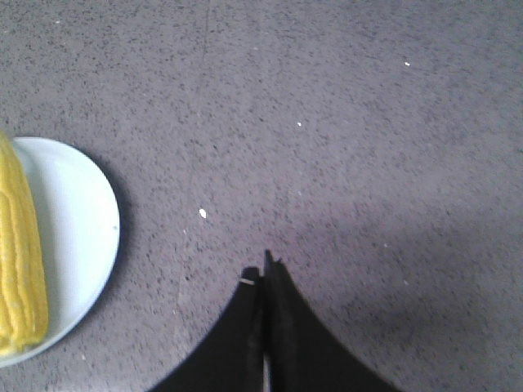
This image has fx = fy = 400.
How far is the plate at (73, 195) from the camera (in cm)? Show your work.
Physical size ~ 15.6 cm
Edge pixels: (57, 341), (68, 145)
Size in the image = sqrt((68 - 57)**2 + (341 - 145)**2) = 196 px
Depth = focal length * physical size / size in the image = 400 * 15.6 / 196 = 31.8 cm
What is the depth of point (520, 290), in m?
0.31
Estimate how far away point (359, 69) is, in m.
0.39
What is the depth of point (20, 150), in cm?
34.9
